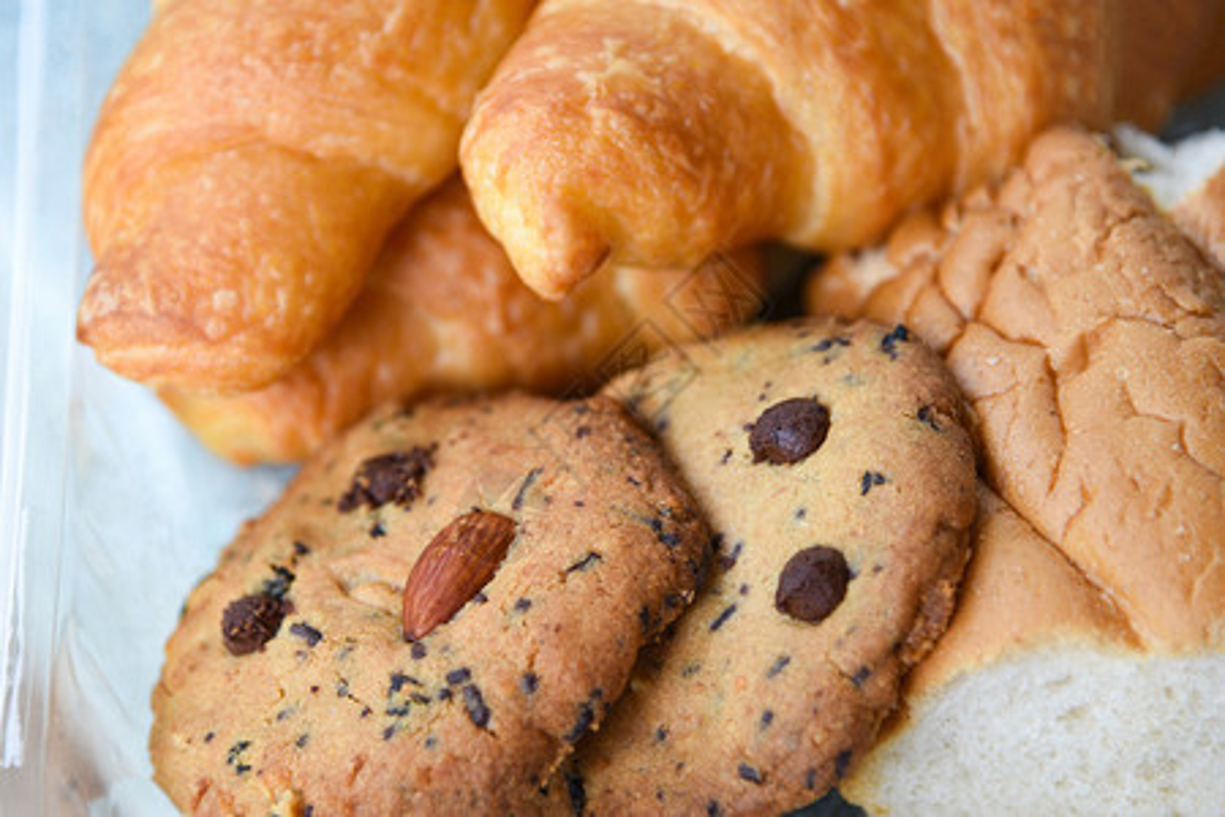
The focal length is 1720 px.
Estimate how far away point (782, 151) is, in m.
0.226
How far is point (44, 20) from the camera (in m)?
0.268
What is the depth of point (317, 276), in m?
0.227
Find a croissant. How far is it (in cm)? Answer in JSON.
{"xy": [466, 333], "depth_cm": 24.1}
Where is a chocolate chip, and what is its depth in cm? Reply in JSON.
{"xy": [387, 480], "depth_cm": 22.3}
